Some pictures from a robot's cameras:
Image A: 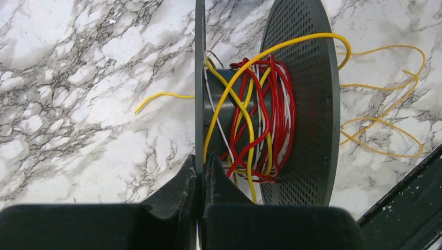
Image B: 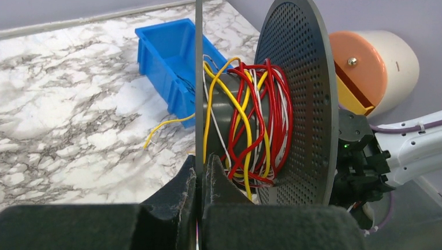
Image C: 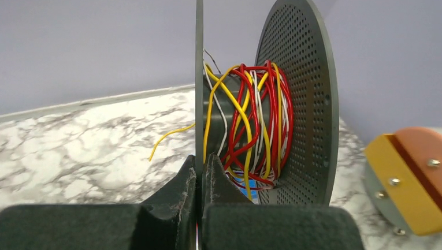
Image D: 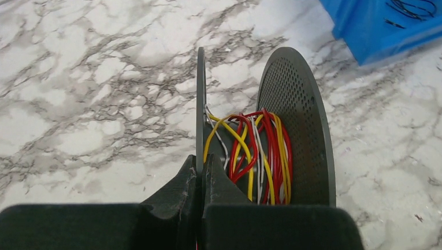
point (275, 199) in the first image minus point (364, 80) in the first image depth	-11.3 cm
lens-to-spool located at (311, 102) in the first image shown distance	15.4 cm
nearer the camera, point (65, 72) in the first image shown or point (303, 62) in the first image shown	point (303, 62) in the first image shown
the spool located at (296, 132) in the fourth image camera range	15.8 cm
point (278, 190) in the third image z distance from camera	17.5 cm
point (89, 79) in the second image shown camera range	58.1 cm
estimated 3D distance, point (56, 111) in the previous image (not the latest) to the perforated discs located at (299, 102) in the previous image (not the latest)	73.9 cm
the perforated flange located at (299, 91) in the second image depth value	14.7 cm
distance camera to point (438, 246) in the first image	28.2 cm
